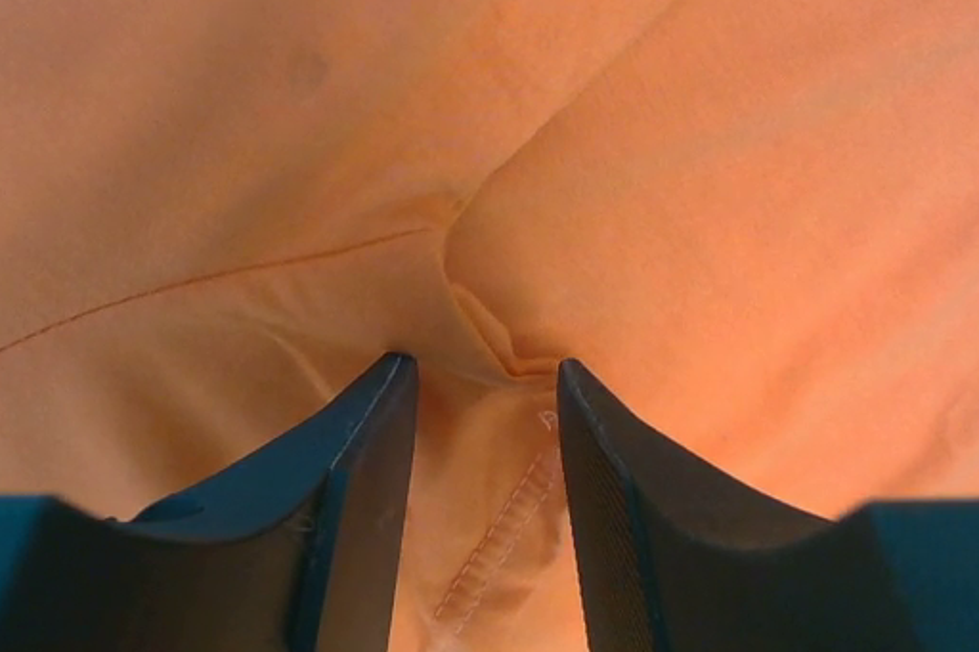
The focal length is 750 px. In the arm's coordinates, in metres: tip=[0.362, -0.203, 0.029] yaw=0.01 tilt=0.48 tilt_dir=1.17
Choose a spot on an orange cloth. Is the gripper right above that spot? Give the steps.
Orange cloth: at (721, 109)
Going straight down, the gripper lands at: (477, 360)
Offset right in the image ≈ 0.050 m
Offset up in the image ≈ 0.047 m
Image right, in the arm's axes = (cos(yaw), sin(yaw)) = (cos(0.01), sin(0.01)) = (1.000, 0.010)
Image up, in the arm's axes = (-sin(yaw), cos(yaw)) = (-0.010, 1.000)
Move = offset right × image right + offset up × image up = 0.050 × (1.000, 0.010) + 0.047 × (-0.010, 1.000) = (0.050, 0.048) m
Goal = tip + move = (0.362, -0.203) + (0.050, 0.048) = (0.412, -0.155) m
Length of the move = √(0.050² + 0.048²) = 0.069 m
Lined up (within 0.02 m)? 0.069 ≥ 0.02, so no
